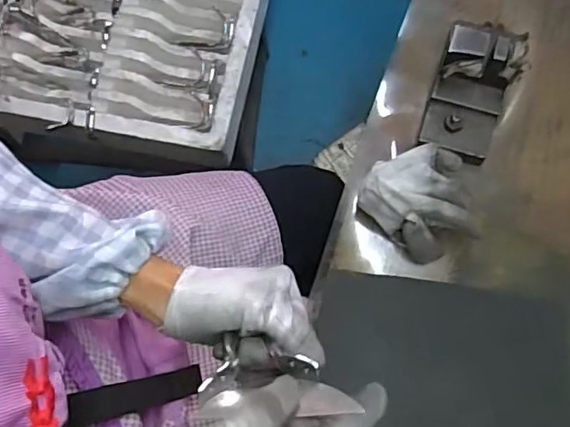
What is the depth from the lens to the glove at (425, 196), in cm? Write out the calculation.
Edge pixels: (357, 205), (463, 164)
Actual size across the line of sight ≈ 9.6 cm
Size in the image = sqrt((463 - 357)^2 + (205 - 164)^2) = 114 px
Focal length ≈ 560 px
Depth = focal length * actual size / size in the image = 560 * 9.6 / 114 = 47.2 cm
